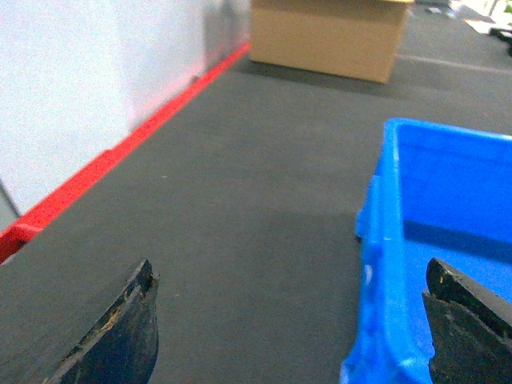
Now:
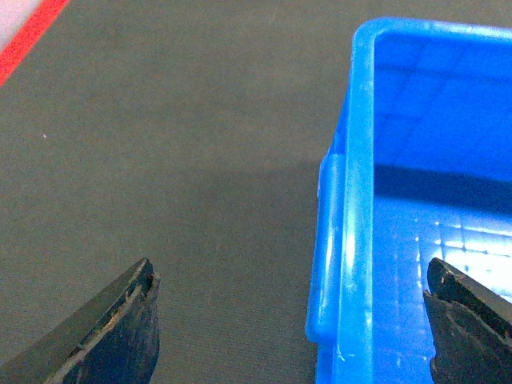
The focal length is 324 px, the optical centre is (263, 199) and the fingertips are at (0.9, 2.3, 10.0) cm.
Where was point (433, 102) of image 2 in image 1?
[434, 171]
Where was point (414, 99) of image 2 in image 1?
[421, 167]
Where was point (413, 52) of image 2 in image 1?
[419, 136]
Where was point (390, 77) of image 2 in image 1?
[407, 151]
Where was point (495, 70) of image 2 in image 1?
[471, 151]
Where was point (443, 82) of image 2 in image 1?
[439, 157]
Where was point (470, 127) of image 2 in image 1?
[459, 191]
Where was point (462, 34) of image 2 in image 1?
[446, 129]
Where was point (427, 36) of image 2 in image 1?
[427, 128]
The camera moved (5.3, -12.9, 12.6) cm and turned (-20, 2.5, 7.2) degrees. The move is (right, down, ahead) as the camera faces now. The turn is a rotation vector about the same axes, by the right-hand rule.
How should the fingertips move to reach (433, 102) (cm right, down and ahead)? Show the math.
Match in image 1: (434, 171)
Lens distortion: small
Corrected for the turn = (434, 171) rotated by (20, -2.5, -7.2) degrees = (421, 27)
Parallax in y = 27 - 102 = -75 px
Pixels from centre = 27 - 199 = -172 px
Depth = (focal length · move down - pixels from centre · move ahead) / parallax = (324 · (-12.9) - (-172) · 12.6) / (-75) = (-4179.6 - (-2167.2)) / (-75) = -2012.4 / (-75) = 26.8 cm
Right of the camera ≈ 14.2 cm
Down from the camera ≈ -8.1 cm
Offset = (right, down, depth) - fingertips = (14.2, -8.1, 26.8) - (0.9, 2.3, 10.0) = (13.3, -10.4, 16.8) cm
Would the fingertips close on that exact spot? no
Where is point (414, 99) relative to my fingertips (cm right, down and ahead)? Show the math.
Match in image 1: (421, 167)
Lens distortion: small
Corrected for the turn = (421, 167) rotated by (20, -2.5, -7.2) degrees = (407, 24)
Parallax in y = 24 - 99 = -75 px
Pixels from centre = 24 - 199 = -175 px
Depth = (focal length · move down - pixels from centre · move ahead) / parallax = (324 · (-12.9) - (-175) · 12.6) / (-75) = (-4179.6 - (-2205)) / (-75) = -1974.6 / (-75) = 26.3 cm
Right of the camera = (x - centre x) · depth / focal length = (414 - 263) · 26.3 / 324 = 12.3 cm
Down from the camera = (y - centre y) · depth / focal length = (99 - 199) · 26.3 / 324 = -8.1 cm
Offset = (right, down, depth) - fingertips = (12.3, -8.1, 26.3) - (0.9, 2.3, 10.0) = (11.4, -10.4, 16.3) cm
Would the fingertips close on that exact spot? no
